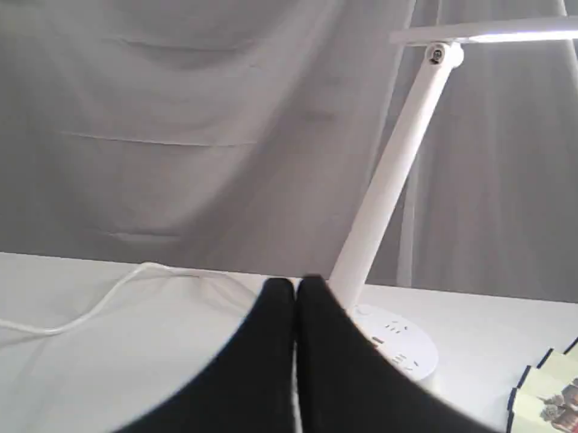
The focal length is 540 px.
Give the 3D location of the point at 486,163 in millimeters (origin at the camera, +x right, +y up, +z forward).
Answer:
(513, 139, 1407)

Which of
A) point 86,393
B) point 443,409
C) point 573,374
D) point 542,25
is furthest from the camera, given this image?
point 573,374

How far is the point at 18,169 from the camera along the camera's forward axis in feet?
4.62

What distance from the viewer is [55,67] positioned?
1.36 metres

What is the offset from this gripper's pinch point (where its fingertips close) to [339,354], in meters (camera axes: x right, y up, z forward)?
(0.006, 0.001, -0.039)

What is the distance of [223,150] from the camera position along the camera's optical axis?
140.8 cm

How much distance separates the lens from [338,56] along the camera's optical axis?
1372 millimetres

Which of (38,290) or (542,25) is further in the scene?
(38,290)

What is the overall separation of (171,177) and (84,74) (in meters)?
0.34

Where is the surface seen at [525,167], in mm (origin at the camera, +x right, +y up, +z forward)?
(620, 129, 1426)

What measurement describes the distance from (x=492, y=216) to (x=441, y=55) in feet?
3.65

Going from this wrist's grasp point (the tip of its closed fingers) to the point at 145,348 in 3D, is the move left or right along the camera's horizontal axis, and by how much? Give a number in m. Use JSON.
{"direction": "left", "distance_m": 0.141}

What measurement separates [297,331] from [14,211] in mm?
1521

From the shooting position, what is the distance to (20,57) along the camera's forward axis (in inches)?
53.38

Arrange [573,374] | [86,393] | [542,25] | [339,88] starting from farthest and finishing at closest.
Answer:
[339,88] → [573,374] → [86,393] → [542,25]

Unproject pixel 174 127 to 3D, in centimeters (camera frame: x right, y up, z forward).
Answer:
(-29.6, 23.0, 139.6)

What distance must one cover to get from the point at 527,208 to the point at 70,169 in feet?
3.96

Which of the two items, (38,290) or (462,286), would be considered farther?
(462,286)

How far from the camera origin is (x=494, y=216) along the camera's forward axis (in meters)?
1.45

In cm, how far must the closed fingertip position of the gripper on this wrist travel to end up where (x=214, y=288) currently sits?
55.6

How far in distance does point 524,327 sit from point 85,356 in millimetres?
499

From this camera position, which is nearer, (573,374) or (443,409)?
(443,409)

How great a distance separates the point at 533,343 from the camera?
2.085 feet

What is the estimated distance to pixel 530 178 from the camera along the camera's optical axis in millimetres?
1435

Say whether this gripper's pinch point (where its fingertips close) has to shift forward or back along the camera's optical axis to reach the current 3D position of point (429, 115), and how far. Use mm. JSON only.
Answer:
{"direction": "forward", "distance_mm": 324}

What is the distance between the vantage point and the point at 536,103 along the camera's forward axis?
1389 millimetres

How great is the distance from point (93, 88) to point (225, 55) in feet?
1.14
